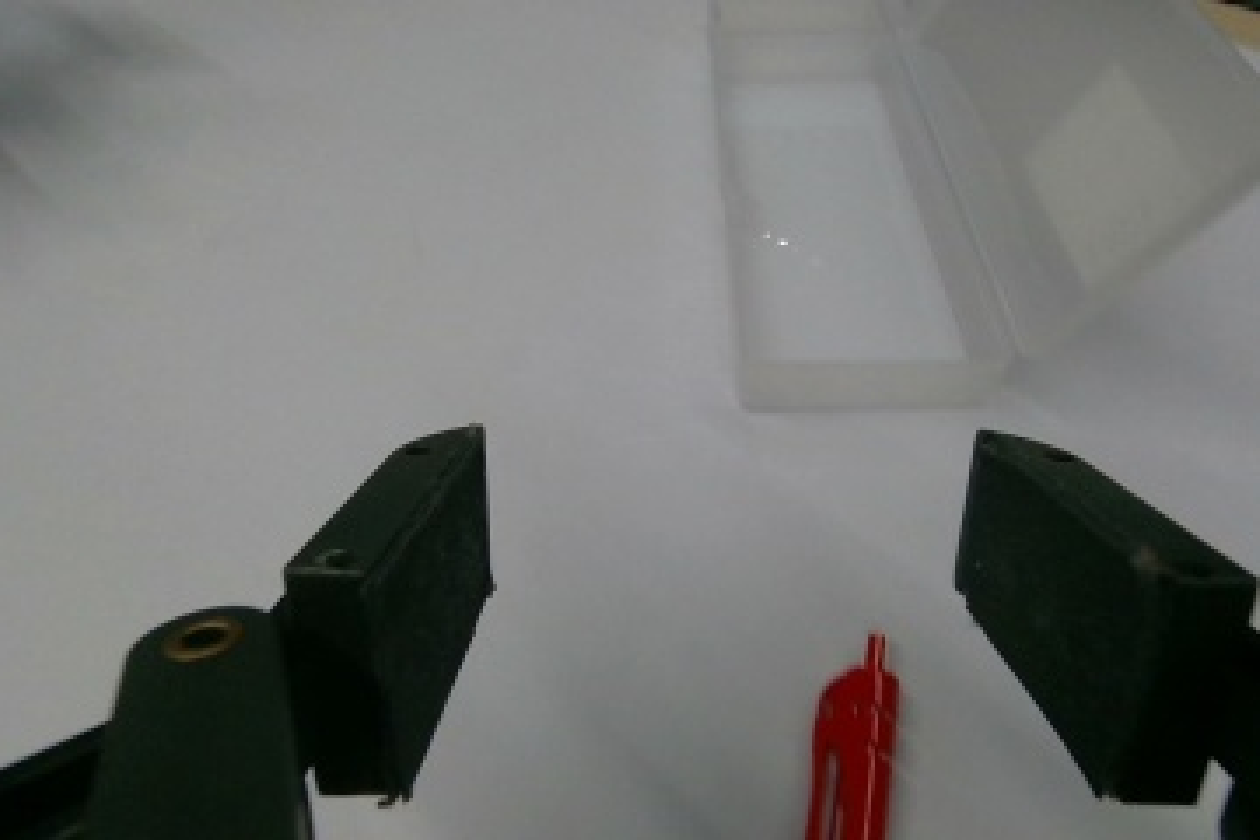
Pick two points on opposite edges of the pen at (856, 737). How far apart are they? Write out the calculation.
Actual span: about 1.6 cm
Edge pixels: (812, 734), (896, 740)
Span in the image = sqrt((896 - 812)^2 + (740 - 734)^2) = 84 px
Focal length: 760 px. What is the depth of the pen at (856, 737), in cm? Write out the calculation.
Distance from the camera = focal length * actual span / span in the image = 760 * 1.6 / 84 = 14.5 cm
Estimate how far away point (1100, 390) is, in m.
0.21
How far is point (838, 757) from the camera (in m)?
0.15
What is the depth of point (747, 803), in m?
0.15
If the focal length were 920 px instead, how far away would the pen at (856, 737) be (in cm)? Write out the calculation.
Distance from the camera = focal length * actual span / span in the image = 920 * 1.6 / 84 = 17.5 cm
